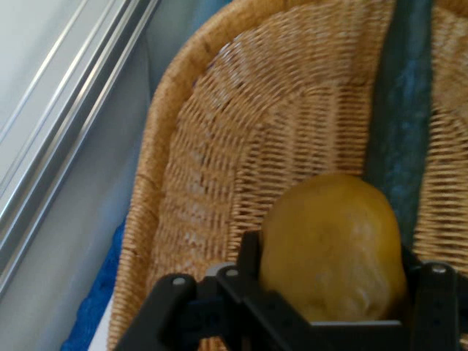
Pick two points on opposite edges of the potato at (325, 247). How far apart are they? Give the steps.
Actual size ≈ 4.8 cm
Endpoints: (260, 247), (401, 247)
Size in pixels = 401 − 260 = 141 px
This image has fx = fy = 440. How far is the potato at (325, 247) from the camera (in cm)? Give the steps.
Depth = focal length × actual size / size in pixels = 440 × 4.8 / 141 = 15.0 cm
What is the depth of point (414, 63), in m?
0.259
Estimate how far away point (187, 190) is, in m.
0.300
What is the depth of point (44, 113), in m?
0.424
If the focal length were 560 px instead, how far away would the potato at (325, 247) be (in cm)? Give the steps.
Depth = focal length × actual size / size in pixels = 560 × 4.8 / 141 = 19.1 cm
